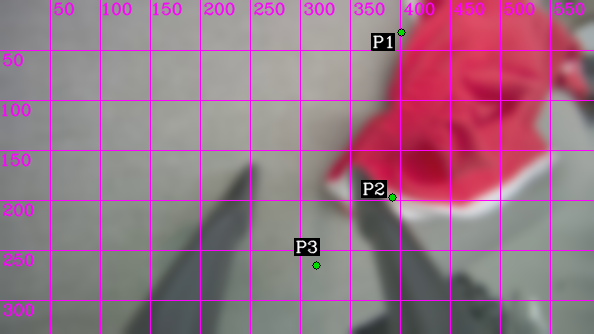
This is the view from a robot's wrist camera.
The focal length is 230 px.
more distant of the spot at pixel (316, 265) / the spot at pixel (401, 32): spot at pixel (401, 32)
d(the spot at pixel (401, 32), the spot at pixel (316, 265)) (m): 0.19
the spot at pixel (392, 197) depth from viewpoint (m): 0.14
